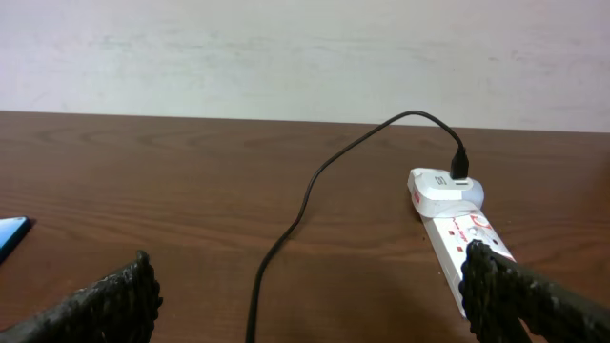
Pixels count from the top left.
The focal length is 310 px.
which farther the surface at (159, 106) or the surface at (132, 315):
the surface at (159, 106)
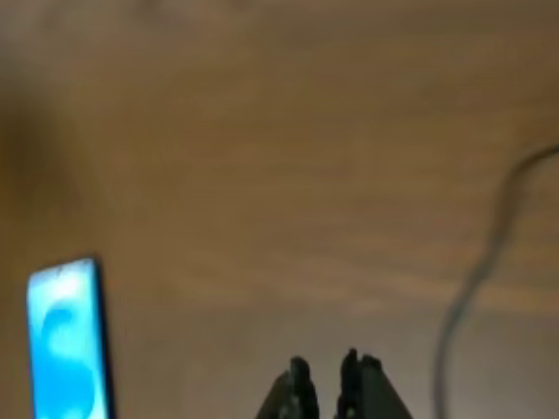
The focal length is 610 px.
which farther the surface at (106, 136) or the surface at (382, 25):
the surface at (106, 136)
